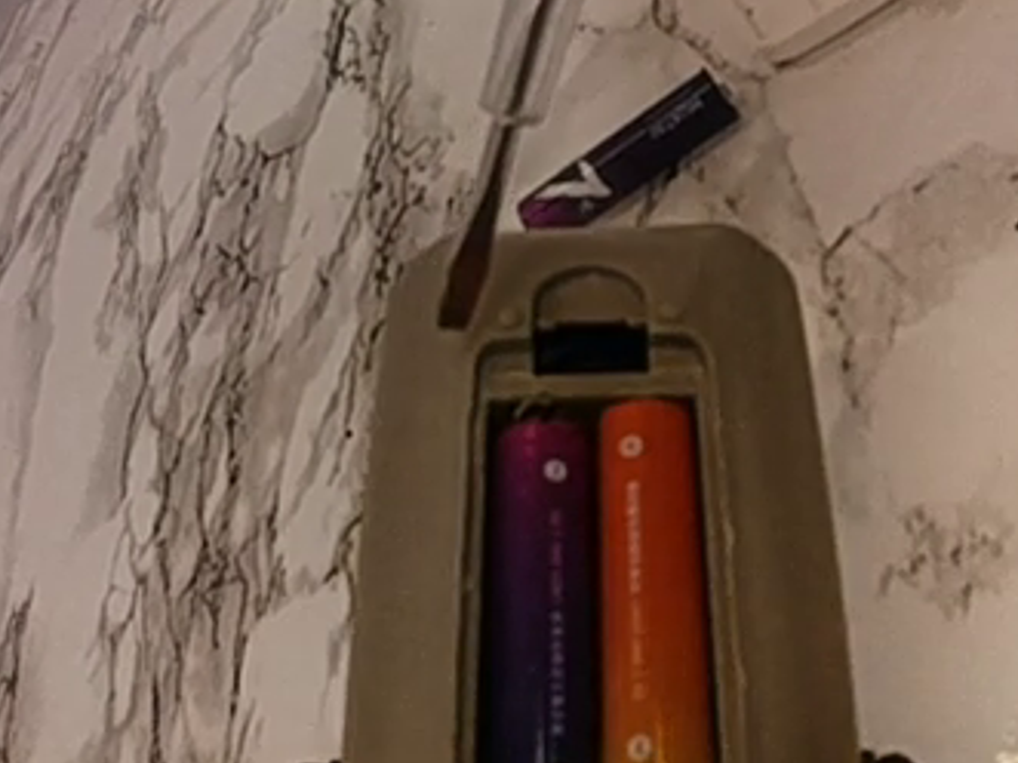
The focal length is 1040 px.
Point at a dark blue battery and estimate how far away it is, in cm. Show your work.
Position in the image: (542, 506)
Edges: (481, 632), (595, 632)
Apparent span = 595 - 481 = 114 px
Real span: about 1.0 cm
Distance from the camera = focal length * real span / apparent span = 1040 * 1.0 / 114 = 9.1 cm
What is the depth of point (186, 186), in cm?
29.8
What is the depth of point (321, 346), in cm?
22.0
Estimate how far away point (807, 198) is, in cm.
16.5
